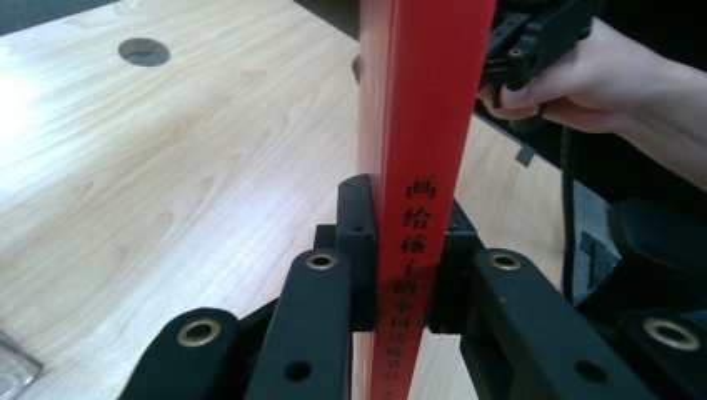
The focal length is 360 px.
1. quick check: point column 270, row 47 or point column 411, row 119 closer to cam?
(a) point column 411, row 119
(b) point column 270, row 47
(a)
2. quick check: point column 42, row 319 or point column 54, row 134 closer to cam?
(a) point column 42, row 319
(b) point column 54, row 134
(a)
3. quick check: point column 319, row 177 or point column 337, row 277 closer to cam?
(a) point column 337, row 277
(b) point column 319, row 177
(a)
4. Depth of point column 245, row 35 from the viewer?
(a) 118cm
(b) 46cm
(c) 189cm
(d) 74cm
(b)
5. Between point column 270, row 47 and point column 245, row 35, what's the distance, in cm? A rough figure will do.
4cm
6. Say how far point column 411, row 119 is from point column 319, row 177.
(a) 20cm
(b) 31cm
(b)
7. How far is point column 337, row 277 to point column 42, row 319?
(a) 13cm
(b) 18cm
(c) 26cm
(c)
